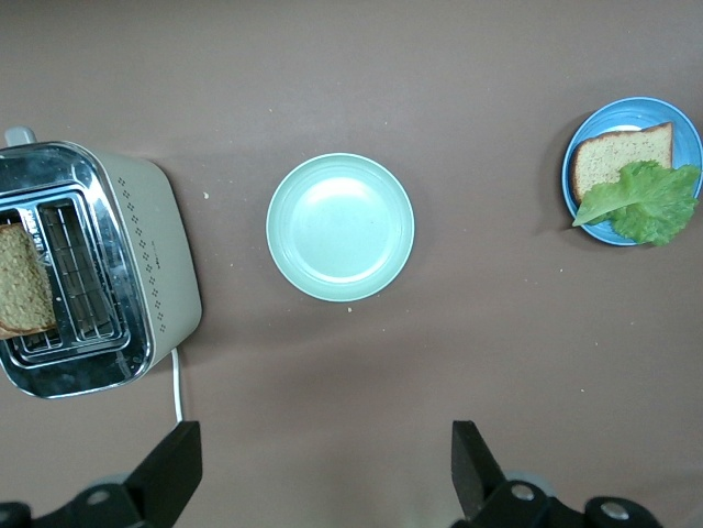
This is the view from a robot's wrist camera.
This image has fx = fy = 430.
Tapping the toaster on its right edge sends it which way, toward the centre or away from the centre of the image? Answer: away from the centre
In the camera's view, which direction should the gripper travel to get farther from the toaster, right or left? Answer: right
